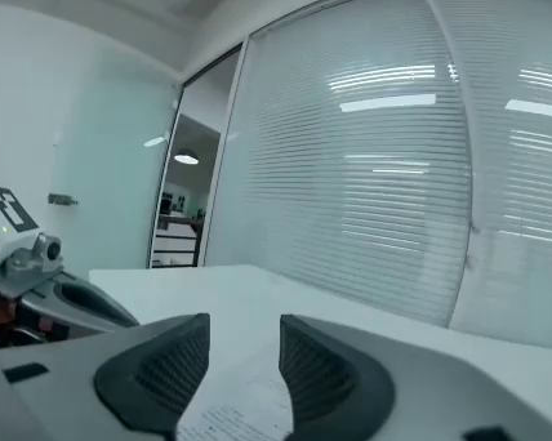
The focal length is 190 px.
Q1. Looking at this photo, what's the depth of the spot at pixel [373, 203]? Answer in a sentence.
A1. The distance from the camera to the spot at pixel [373, 203] is 61.1 centimeters.

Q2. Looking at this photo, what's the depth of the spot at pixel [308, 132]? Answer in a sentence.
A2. The distance from the camera to the spot at pixel [308, 132] is 77.3 centimeters.

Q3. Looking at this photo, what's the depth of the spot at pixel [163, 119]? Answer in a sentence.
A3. The distance from the camera to the spot at pixel [163, 119] is 150.8 centimeters.

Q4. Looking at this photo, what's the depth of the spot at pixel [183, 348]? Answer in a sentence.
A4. The distance from the camera to the spot at pixel [183, 348] is 7.7 centimeters.

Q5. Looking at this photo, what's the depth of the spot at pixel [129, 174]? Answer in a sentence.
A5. The distance from the camera to the spot at pixel [129, 174] is 134.3 centimeters.

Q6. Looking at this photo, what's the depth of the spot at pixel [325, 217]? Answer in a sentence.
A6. The distance from the camera to the spot at pixel [325, 217] is 69.6 centimeters.

